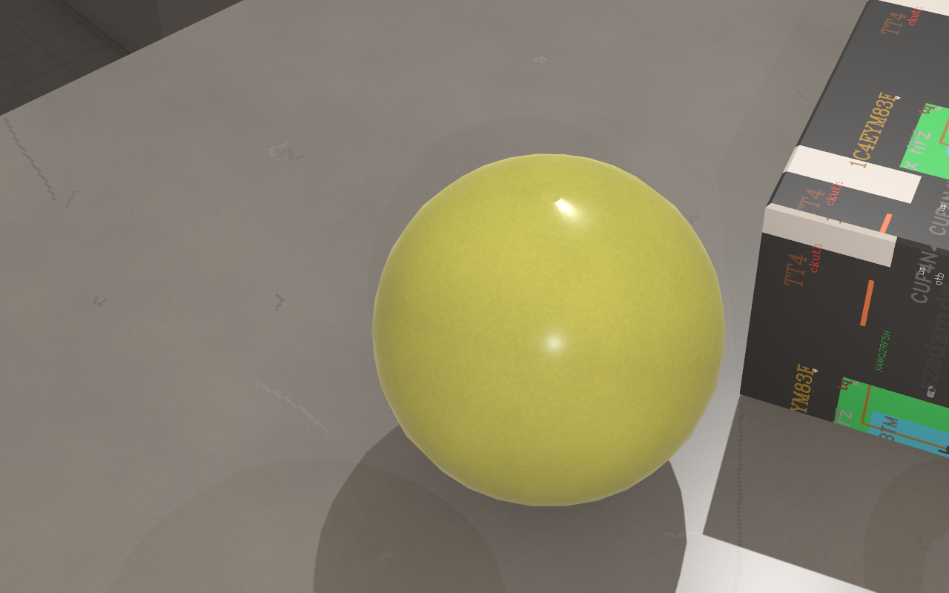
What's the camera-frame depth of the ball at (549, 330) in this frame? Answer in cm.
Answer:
29.1
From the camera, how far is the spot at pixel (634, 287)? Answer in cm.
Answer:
29.5
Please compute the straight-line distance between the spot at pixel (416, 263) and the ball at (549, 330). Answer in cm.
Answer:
3.0
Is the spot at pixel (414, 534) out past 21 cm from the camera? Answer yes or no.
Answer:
Yes.
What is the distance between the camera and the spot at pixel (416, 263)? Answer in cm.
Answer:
30.5
